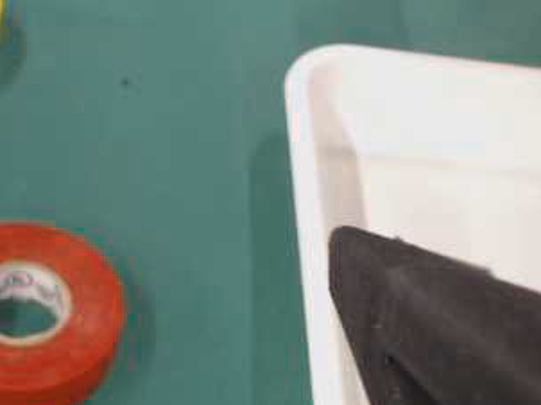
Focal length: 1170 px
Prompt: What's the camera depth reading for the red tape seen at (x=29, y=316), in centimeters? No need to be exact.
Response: 40 centimetres

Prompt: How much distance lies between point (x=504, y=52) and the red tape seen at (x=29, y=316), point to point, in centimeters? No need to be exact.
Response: 28 centimetres

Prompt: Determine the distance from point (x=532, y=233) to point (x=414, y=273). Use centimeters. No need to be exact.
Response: 38 centimetres

